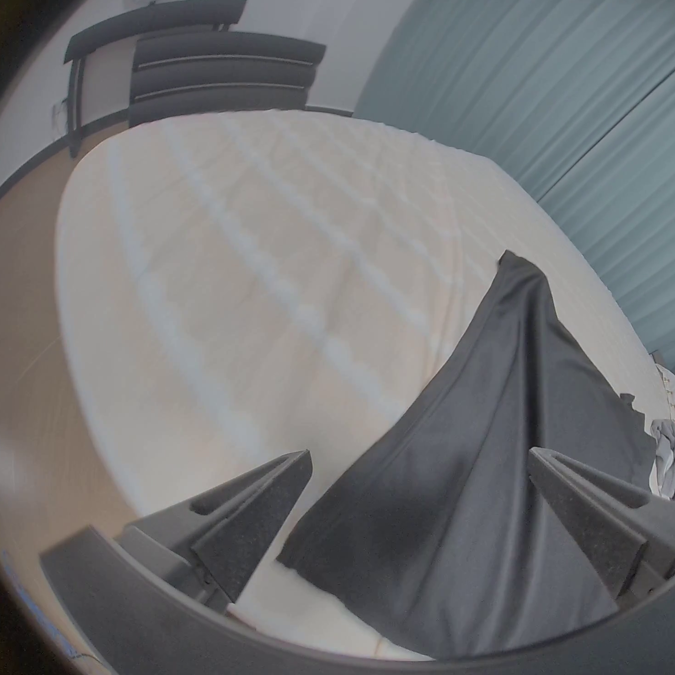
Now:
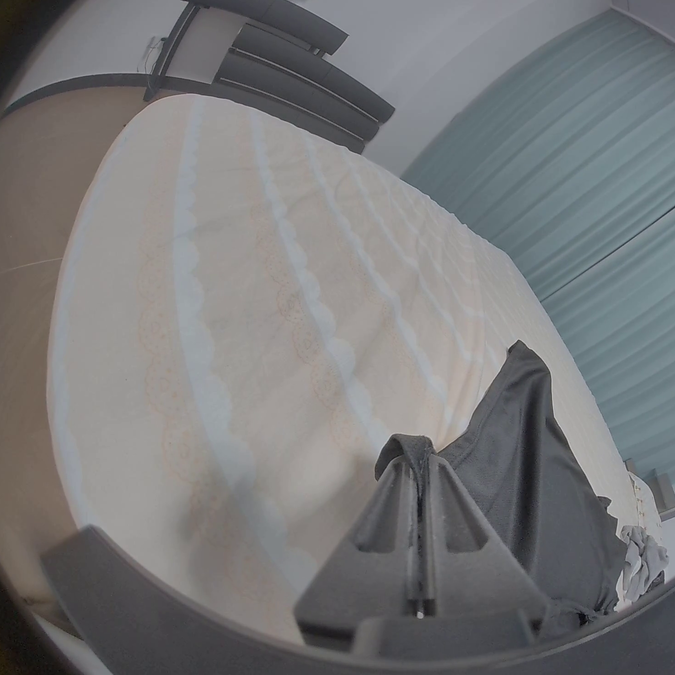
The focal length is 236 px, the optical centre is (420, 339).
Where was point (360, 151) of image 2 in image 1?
[299, 101]
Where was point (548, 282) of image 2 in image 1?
[545, 178]
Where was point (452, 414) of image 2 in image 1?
[439, 341]
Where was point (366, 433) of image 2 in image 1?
[350, 379]
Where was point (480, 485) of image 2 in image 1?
[474, 403]
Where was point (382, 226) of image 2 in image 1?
[330, 175]
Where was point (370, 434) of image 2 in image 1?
[355, 379]
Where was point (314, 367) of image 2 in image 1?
[289, 336]
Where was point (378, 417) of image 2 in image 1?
[360, 362]
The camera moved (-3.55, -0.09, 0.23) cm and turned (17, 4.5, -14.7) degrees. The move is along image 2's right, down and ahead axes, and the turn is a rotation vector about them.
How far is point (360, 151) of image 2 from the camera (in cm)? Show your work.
Match in image 1: (299, 101)
Lens distortion: too large to triangulate
Depth ≈ 150.9 cm
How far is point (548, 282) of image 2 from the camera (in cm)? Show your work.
Match in image 1: (545, 178)
Lens distortion: too large to triangulate
Depth ≈ 138.5 cm
